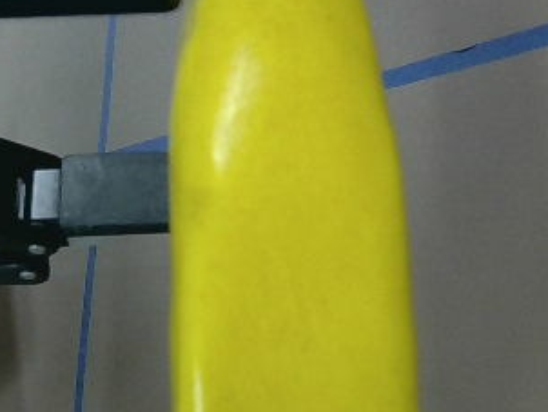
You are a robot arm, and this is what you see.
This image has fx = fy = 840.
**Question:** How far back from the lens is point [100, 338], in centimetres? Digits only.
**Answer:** 56.6

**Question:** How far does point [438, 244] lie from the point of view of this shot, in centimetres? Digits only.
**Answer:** 38.4

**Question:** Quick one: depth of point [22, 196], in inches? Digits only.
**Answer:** 8.6

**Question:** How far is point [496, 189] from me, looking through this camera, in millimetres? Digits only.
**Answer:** 367

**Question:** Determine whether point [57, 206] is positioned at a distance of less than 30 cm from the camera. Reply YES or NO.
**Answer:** YES

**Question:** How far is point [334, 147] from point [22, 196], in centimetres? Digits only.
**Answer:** 13.1

